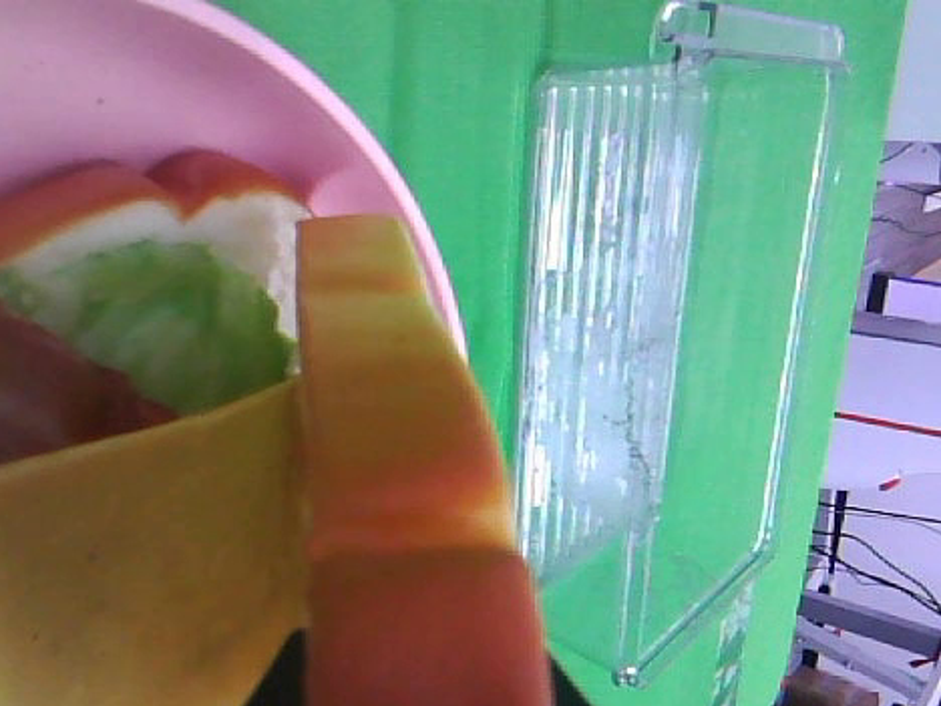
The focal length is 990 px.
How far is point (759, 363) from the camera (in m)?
0.39
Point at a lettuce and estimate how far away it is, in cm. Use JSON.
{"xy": [161, 312], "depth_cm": 15.9}
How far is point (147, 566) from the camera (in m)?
0.15
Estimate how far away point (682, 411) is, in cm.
42.0
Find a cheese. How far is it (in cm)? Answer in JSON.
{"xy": [85, 604], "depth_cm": 14.6}
